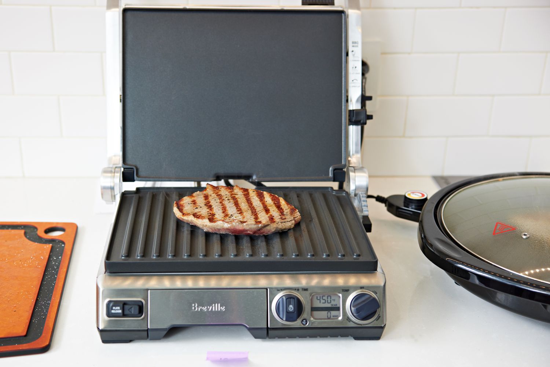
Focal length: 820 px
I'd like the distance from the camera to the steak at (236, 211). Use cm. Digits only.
106.3
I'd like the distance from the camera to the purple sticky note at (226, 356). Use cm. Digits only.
97.4
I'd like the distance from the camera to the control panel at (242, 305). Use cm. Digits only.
97.3
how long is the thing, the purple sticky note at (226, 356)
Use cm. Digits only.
4.9
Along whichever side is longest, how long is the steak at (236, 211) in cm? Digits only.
16.6
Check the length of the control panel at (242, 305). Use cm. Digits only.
33.8
